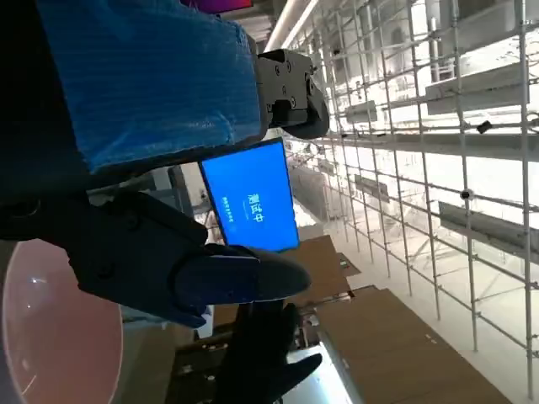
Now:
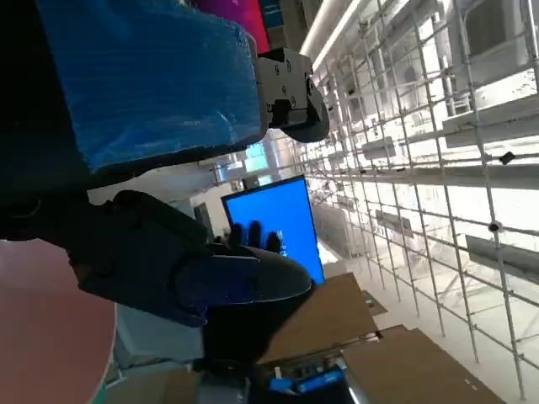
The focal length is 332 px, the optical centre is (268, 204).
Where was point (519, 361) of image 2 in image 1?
[476, 318]
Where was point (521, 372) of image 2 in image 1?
[477, 328]
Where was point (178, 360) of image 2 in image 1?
[153, 320]
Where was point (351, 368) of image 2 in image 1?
[323, 325]
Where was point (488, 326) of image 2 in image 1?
[451, 287]
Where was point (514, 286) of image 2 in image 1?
[478, 251]
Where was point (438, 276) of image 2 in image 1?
[410, 240]
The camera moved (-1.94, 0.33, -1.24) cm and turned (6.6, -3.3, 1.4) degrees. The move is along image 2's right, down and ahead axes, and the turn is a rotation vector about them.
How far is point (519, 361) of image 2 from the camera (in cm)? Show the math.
Same point in image 1: (476, 318)
Lens distortion: small
Without the rotation = (476, 318) rotated by (-6.6, 3.3, -1.4) degrees = (518, 363)
Parallax in y = 363 − 361 = 2 px, too small to triangulate
Depth by eye ≈ 287.9 cm
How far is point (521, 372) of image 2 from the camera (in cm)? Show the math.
Same point in image 1: (477, 328)
Lens distortion: small
Without the rotation = (477, 328) rotated by (-6.6, 3.3, -1.4) degrees = (521, 374)
Parallax in y = 374 − 372 = 2 px, too small to triangulate
Depth by eye ≈ 284.7 cm
